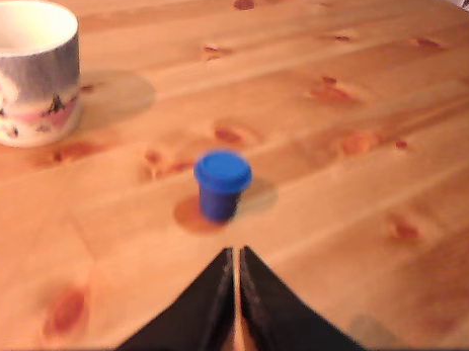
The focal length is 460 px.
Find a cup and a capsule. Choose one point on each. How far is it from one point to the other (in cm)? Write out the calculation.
Cup: pixel (15, 67), depth ~ 29.2 cm
Capsule: pixel (222, 186), depth ~ 27.5 cm
Offset across the image ~ 15.1 cm
Depth offset = 29.2 - 27.5 = 1.7 cm
Straight-line distance = sqrt(offset across the image**2 + depth offset**2) = sqrt(15.1**2 + 1.7**2) = 15.2 cm
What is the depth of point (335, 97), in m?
0.442
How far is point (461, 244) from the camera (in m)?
0.314
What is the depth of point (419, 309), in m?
0.271
